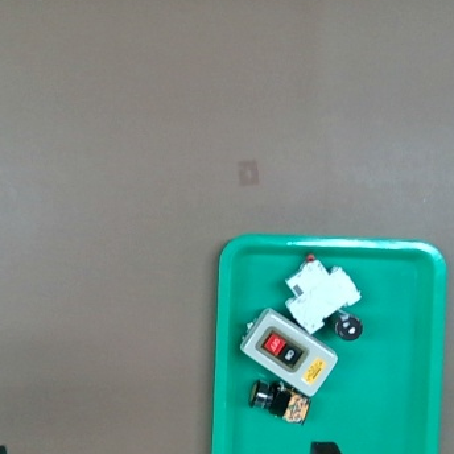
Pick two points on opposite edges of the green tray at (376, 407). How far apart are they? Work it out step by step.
Real size ~ 26.4 cm
Edge pixels: (216, 372), (441, 381)
Size in the image = sqrt((441 - 216)**2 + (381 - 372)**2) = 225 px
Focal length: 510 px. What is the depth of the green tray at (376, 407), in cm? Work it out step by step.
Distance from the camera = focal length * real size / size in the image = 510 * 26.4 / 225 = 59.8 cm
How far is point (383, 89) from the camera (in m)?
0.612
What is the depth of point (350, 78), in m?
0.614
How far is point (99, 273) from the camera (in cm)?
63.3
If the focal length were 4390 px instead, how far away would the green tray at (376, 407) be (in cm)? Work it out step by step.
Distance from the camera = focal length * real size / size in the image = 4390 * 26.4 / 225 = 515.1 cm
